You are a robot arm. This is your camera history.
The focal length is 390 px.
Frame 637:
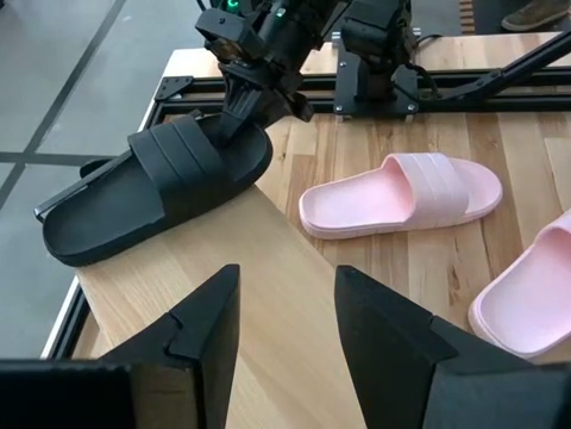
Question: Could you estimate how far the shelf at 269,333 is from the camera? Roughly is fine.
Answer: 311 mm

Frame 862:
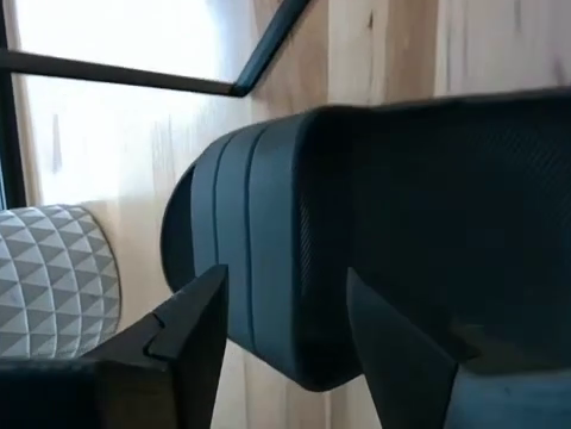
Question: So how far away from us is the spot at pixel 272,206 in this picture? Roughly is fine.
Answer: 122 mm

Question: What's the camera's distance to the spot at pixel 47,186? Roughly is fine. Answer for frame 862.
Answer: 349 mm

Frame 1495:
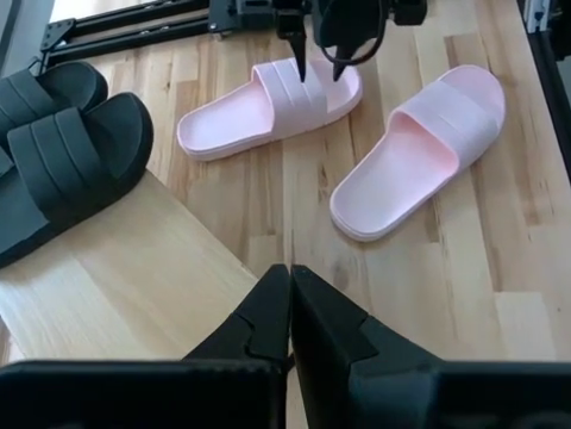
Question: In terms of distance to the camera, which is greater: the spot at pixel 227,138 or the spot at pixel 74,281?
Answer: the spot at pixel 227,138

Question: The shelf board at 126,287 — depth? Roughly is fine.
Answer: 327 mm

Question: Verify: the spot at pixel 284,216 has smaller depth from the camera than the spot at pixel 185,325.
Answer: nope

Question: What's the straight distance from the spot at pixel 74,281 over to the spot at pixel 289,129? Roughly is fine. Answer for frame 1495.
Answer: 306 mm

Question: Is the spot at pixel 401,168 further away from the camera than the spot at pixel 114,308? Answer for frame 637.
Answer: yep

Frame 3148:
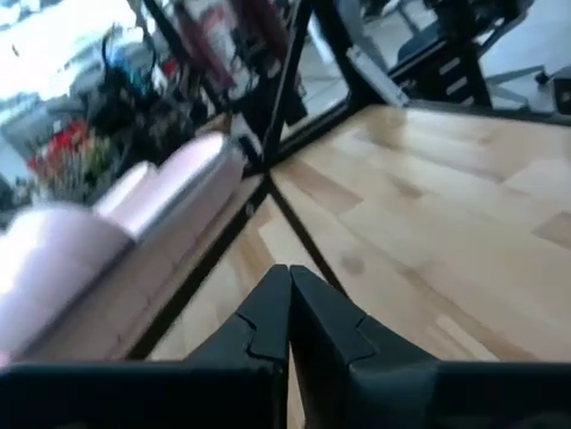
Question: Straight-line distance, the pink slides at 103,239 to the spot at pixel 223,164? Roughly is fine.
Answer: 89 mm

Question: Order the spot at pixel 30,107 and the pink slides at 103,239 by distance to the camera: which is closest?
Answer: the pink slides at 103,239

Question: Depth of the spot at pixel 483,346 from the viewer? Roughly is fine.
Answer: 251 mm

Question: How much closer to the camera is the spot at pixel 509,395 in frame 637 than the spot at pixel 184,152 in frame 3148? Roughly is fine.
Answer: 268 mm

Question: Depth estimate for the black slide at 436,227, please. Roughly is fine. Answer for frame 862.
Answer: 128 mm

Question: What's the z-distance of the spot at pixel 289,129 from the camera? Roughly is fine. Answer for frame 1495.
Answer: 498 mm

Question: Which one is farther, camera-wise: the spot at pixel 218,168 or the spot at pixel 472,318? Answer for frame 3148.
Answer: the spot at pixel 472,318

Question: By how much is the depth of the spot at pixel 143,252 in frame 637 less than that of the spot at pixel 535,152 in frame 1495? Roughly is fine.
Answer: 89 mm

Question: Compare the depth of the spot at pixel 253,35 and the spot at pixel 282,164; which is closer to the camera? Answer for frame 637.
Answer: the spot at pixel 253,35

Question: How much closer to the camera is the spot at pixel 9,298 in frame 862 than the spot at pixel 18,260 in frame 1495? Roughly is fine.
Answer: 130 mm

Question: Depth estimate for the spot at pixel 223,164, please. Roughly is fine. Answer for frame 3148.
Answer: 240 mm

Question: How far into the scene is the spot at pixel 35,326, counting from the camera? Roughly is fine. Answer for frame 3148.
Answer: 151 mm

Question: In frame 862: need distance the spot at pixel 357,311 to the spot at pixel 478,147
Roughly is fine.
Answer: 66 mm

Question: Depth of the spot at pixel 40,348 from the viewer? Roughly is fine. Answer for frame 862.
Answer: 245 mm

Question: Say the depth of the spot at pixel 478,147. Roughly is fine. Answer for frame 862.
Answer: 121 mm

